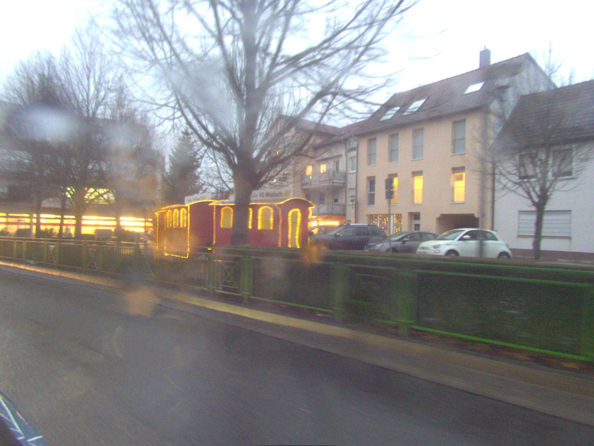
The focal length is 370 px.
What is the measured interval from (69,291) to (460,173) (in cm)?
2199

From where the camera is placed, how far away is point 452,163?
23445 millimetres

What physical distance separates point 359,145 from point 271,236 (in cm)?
2004

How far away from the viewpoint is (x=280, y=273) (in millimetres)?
6239

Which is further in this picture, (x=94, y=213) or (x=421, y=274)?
(x=94, y=213)

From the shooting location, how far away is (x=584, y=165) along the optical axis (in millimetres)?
18496

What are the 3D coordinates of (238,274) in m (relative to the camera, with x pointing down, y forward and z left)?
(0.94, 6.96, 1.09)

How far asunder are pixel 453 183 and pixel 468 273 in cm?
2127

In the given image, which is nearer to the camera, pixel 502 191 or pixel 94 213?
pixel 502 191

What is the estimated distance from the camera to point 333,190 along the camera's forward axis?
113ft

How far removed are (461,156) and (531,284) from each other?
69.3 ft

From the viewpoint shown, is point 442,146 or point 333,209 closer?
point 442,146

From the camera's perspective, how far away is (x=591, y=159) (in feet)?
60.0

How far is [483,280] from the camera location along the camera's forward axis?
4.20 meters

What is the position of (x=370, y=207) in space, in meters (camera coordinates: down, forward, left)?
(-1.12, 28.22, -5.64)

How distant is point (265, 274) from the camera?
6.49 metres

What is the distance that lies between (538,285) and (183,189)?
2125 centimetres

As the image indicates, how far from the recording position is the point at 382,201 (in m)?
27.4

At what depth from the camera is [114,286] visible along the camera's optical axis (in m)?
9.02

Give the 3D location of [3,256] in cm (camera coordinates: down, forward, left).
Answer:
(133, 1527, 1205)

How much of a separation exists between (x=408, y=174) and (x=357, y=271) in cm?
2213

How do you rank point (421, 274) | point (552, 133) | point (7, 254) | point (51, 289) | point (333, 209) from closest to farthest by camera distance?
point (421, 274) < point (51, 289) < point (552, 133) < point (7, 254) < point (333, 209)

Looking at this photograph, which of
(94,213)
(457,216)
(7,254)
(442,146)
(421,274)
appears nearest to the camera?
(421,274)
